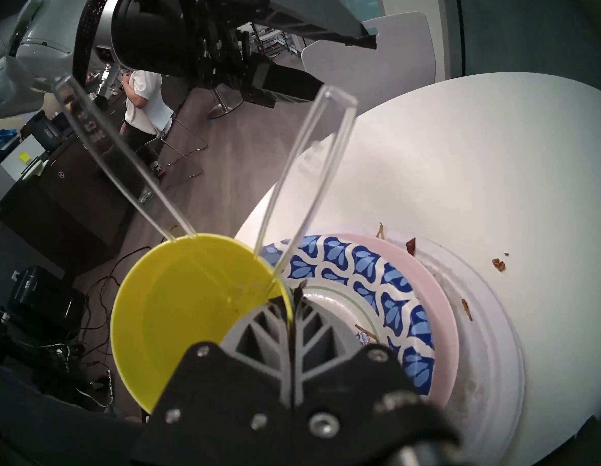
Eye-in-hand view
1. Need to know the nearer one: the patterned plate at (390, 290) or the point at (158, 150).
The patterned plate at (390, 290)
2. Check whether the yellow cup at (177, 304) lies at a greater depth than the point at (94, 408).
No
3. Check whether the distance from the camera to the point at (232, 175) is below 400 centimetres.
Yes
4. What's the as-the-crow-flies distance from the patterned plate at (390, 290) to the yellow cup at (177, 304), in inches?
Around 5.6 inches
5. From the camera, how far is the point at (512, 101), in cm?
Around 33.0 centimetres
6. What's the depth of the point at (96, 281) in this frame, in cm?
Around 173.2 centimetres
